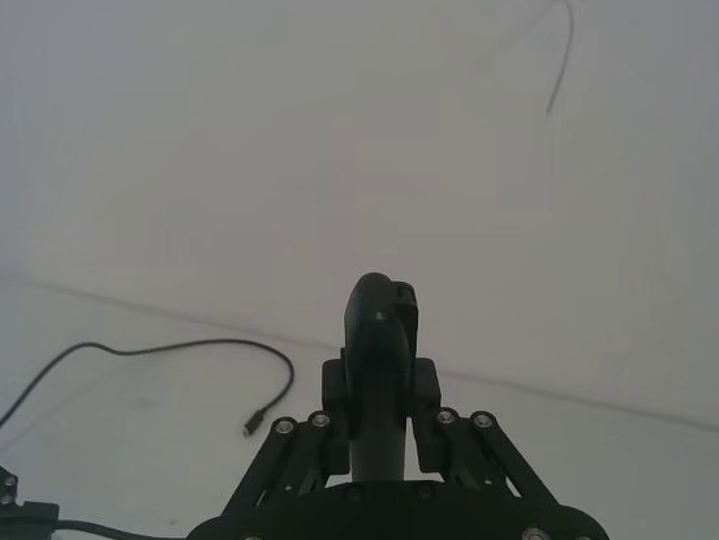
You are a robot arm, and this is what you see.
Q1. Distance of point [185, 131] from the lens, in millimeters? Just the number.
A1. 524

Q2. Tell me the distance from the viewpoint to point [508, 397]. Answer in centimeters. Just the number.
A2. 50.5

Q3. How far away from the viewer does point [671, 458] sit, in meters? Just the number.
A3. 0.446

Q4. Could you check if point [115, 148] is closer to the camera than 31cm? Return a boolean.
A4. False

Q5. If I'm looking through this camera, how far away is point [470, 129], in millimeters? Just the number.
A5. 457

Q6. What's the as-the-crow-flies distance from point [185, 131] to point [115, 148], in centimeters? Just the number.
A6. 9.2

